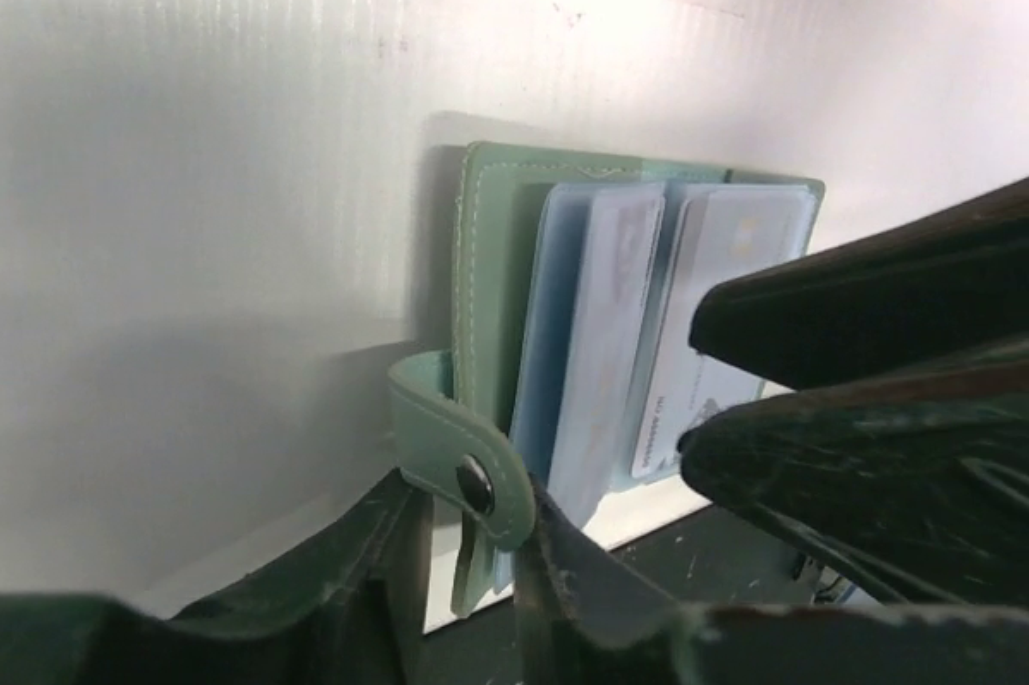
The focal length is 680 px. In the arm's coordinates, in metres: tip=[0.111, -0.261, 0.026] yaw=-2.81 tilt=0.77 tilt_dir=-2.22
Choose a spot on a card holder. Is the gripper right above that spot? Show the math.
Card holder: at (464, 450)
Going straight down, the gripper lands at: (422, 443)
Offset right in the picture ≈ -0.015 m, after correcting for the viewing angle (in raw pixels, the point is right of the landing spot)
Offset up in the picture ≈ 0.023 m
Picture right, in the arm's axes = (cos(yaw), sin(yaw)) = (cos(-2.81), sin(-2.81)) = (-0.946, -0.326)
Picture up, in the arm's axes = (-sin(yaw), cos(yaw)) = (0.326, -0.946)
Move = offset right * picture right + offset up * picture up = -0.015 * (-0.946, -0.326) + 0.023 * (0.326, -0.946) = (0.022, -0.017) m
New position = tip + move = (0.111, -0.261) + (0.022, -0.017) = (0.133, -0.278) m
Length of the move = sqrt(0.022^2 + (-0.017)^2) = 0.028 m
Lined up (within 0.02 m)? 0.028 >= 0.02, so no
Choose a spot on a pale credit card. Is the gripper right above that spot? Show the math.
Pale credit card: at (739, 230)
Going straight down, the gripper lands at: (422, 443)
Offset right in the picture ≈ 0.104 m
Offset up in the picture ≈ 0.037 m
Picture right, in the arm's axes = (cos(yaw), sin(yaw)) = (cos(-2.81), sin(-2.81)) = (-0.946, -0.326)
Picture up, in the arm's axes = (-sin(yaw), cos(yaw)) = (0.326, -0.946)
Move = offset right * picture right + offset up * picture up = 0.104 * (-0.946, -0.326) + 0.037 * (0.326, -0.946) = (-0.086, -0.069) m
New position = tip + move = (0.111, -0.261) + (-0.086, -0.069) = (0.025, -0.330) m
Length of the move = sqrt((-0.086)^2 + (-0.069)^2) = 0.110 m
Lined up (within 0.02 m)? 0.110 >= 0.02, so no
